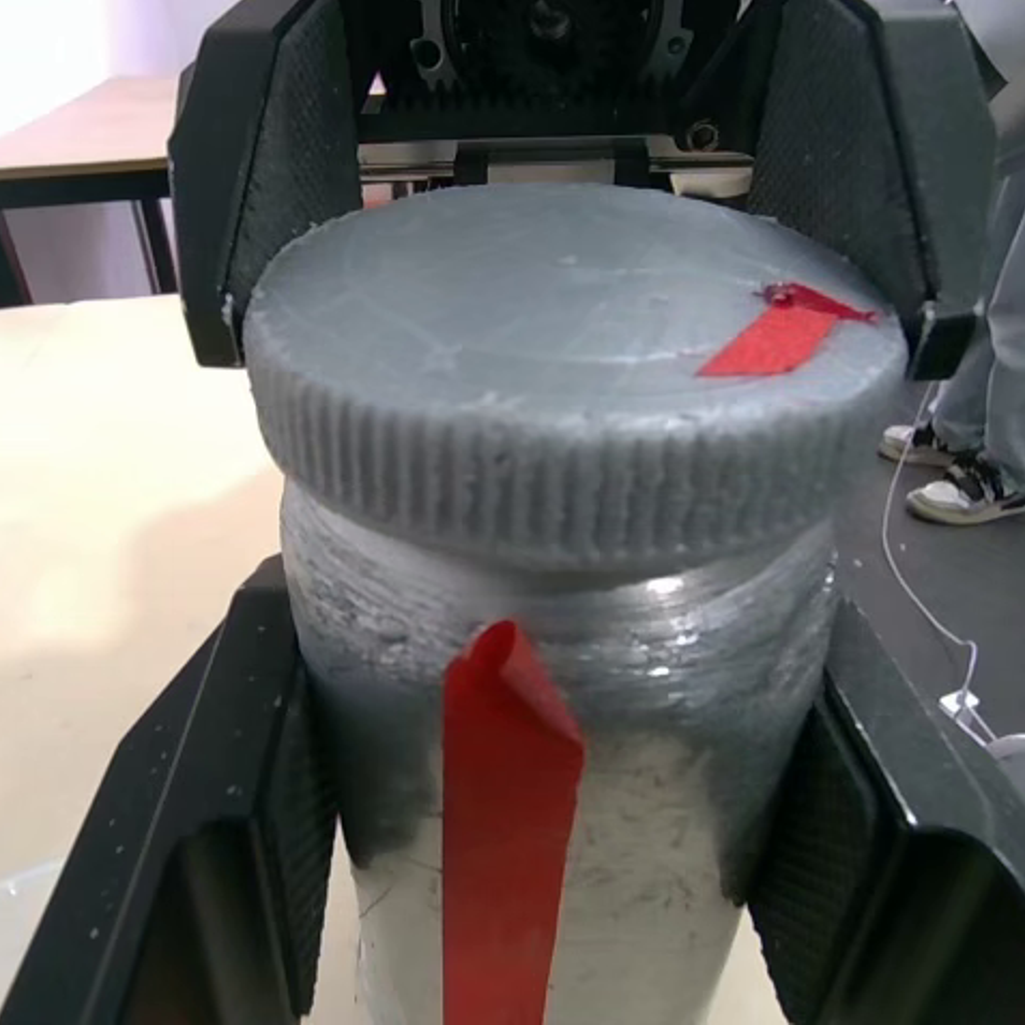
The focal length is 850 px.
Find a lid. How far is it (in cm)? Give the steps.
Location: (497, 327)
Endpoints: (252, 376), (899, 376)
Apparent size = 899 − 252 = 647 px
Physical size ≈ 4.4 cm
Distance from the camera = focal length × physical size / apparent size = 850 × 4.4 / 647 = 5.8 cm
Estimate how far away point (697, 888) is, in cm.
6.9
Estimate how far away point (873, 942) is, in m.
0.061
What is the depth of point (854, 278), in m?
0.063
